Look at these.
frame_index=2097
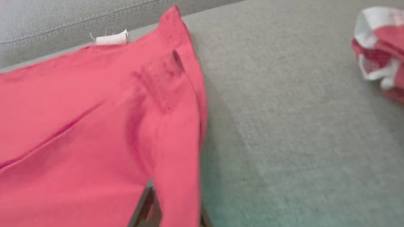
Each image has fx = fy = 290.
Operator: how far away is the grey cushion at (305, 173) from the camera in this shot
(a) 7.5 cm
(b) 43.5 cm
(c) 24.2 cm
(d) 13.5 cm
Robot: d
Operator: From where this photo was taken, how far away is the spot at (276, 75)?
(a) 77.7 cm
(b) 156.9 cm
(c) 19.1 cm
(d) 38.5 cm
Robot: c
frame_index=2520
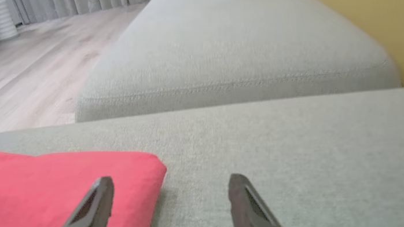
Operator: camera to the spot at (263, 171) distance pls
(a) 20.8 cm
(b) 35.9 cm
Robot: a
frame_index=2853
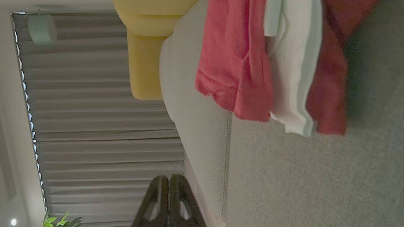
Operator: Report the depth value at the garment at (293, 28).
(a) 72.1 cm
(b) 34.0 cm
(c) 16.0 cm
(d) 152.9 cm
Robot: c
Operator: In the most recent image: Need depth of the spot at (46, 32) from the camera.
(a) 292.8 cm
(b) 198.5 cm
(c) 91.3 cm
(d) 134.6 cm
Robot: a
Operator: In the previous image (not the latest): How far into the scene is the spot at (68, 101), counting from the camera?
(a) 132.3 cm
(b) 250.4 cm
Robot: a
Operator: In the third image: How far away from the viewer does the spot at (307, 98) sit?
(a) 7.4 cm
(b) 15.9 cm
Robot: b
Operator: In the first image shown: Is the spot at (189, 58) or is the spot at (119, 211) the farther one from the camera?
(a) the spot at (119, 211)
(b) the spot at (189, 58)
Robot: b
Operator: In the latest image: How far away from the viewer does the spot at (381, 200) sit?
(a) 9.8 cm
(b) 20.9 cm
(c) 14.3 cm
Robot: c
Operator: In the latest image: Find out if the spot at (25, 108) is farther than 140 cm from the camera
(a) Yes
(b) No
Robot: a
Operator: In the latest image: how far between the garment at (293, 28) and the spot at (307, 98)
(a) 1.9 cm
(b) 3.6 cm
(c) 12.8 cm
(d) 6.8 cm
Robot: b
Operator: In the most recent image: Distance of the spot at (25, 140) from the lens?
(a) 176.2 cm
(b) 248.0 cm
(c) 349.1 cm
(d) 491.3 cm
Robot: c
